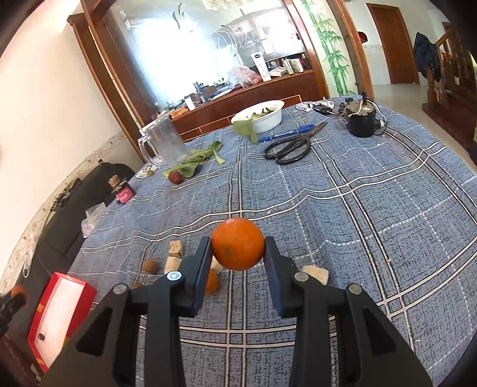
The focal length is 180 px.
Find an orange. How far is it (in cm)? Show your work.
Location: (237, 241)
Endpoints: (211, 243), (264, 243)
Apparent size = 264 - 211 = 53 px
True size: about 3.3 cm
Depth = focal length * true size / apparent size = 180 * 3.3 / 53 = 11.2 cm
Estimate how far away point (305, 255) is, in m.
0.168
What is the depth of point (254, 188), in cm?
28.6
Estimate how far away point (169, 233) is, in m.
0.282
